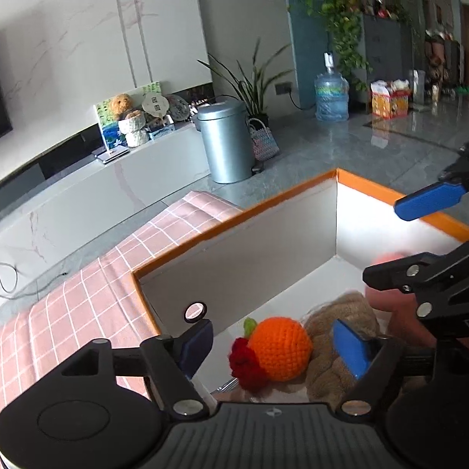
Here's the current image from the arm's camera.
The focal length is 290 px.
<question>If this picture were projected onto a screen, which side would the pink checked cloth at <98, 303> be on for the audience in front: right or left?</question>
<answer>Left.</answer>
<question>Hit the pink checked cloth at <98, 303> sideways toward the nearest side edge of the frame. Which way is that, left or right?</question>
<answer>Left.</answer>
